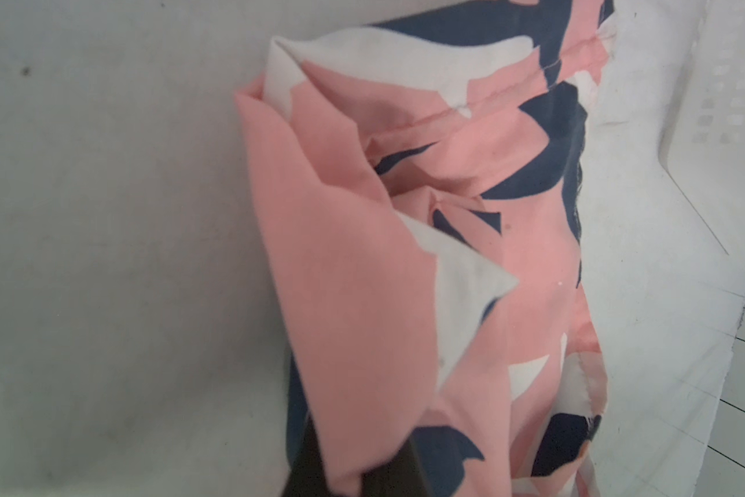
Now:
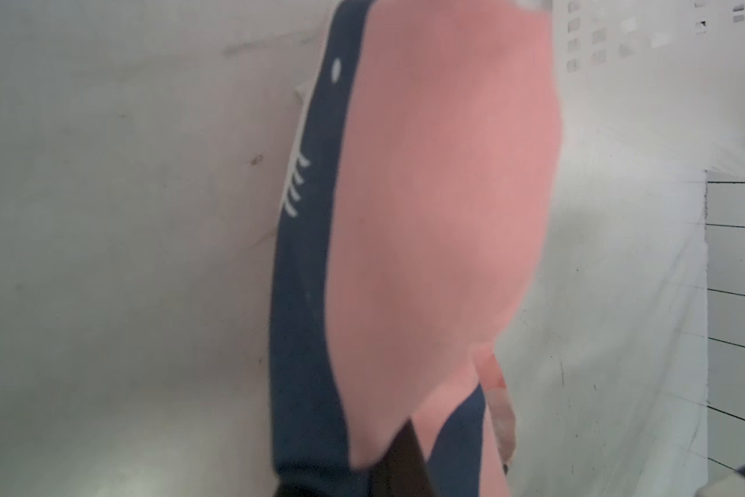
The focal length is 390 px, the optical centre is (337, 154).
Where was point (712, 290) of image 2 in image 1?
[724, 401]
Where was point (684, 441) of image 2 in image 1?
out of view
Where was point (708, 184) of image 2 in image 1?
out of view
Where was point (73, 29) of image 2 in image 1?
out of view
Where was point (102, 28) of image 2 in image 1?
out of view
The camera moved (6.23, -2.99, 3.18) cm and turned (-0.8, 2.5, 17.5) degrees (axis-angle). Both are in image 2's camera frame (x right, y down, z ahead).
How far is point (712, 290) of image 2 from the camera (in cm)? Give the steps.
Same point in image 1: (724, 401)
Lens distortion: small, but non-square pixels can throw off triangulation
Depth ≈ 48.8 cm
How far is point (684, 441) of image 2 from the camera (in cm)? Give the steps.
Same point in image 1: out of view, so can't triangulate
Depth ≈ 39.9 cm
